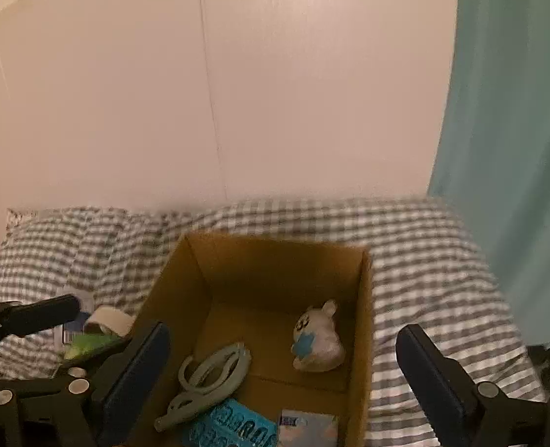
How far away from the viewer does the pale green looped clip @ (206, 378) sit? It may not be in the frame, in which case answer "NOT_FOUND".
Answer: ~27.3 cm
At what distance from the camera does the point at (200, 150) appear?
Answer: ~42.7 cm
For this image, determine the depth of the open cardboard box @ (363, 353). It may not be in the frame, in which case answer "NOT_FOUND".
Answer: ~19.5 cm
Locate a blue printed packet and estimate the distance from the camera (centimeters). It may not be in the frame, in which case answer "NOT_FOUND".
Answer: (231, 444), 21.3 cm
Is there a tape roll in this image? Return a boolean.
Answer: true
